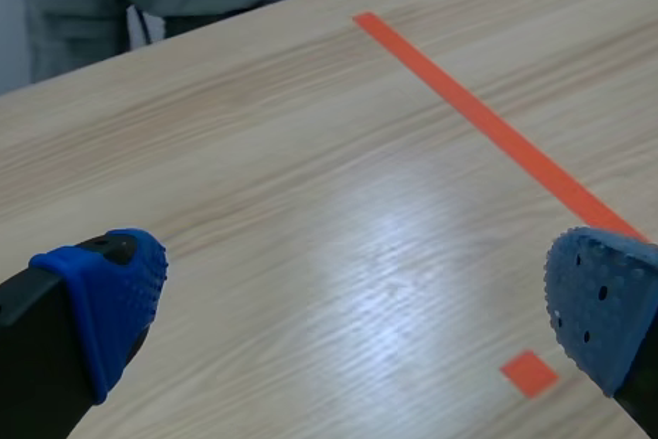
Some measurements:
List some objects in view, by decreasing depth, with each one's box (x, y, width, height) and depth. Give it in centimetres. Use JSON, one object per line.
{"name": "red tape strip", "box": [354, 13, 291, 228], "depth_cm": 33.2}
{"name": "red square sticker", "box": [501, 351, 58, 47], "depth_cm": 25.7}

